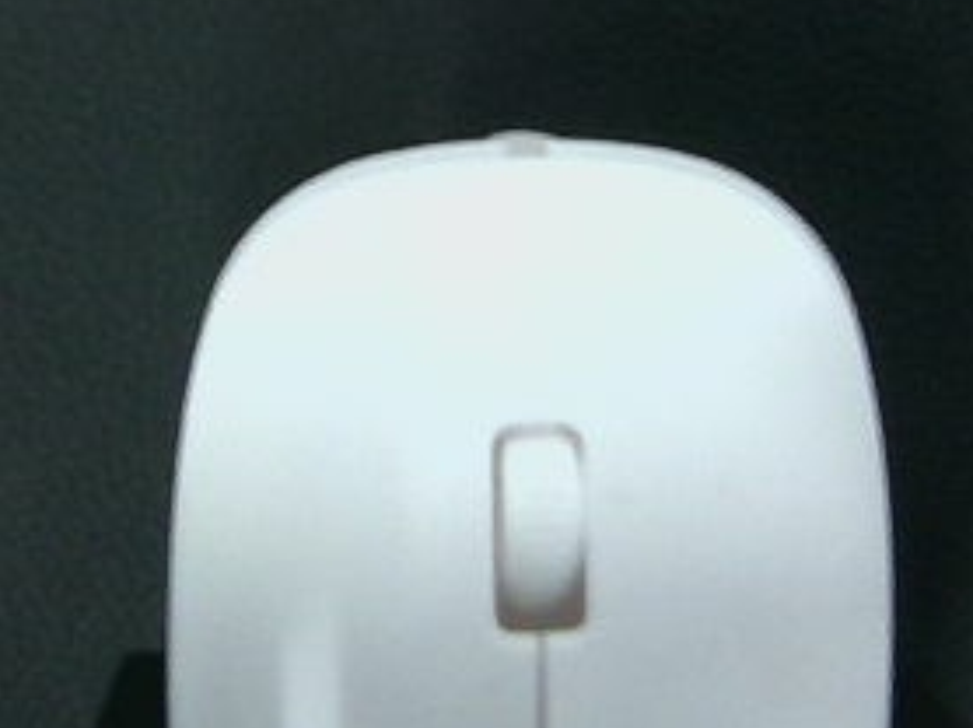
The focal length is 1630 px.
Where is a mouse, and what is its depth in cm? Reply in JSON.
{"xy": [533, 610], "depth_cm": 13.6}
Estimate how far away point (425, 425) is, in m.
0.135
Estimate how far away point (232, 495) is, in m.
0.137
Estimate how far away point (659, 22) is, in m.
0.171
